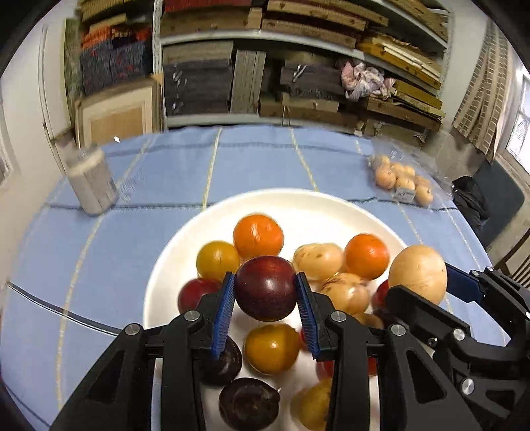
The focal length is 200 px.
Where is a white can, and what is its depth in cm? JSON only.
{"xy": [96, 177], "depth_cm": 19.0}
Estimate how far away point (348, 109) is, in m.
1.06
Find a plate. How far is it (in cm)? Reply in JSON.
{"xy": [308, 216], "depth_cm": 23.0}
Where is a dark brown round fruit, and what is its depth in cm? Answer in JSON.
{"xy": [264, 287], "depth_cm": 10.1}
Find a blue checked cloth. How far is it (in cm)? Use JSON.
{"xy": [162, 165], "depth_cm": 30.4}
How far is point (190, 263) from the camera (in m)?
0.17
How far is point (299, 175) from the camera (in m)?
0.32
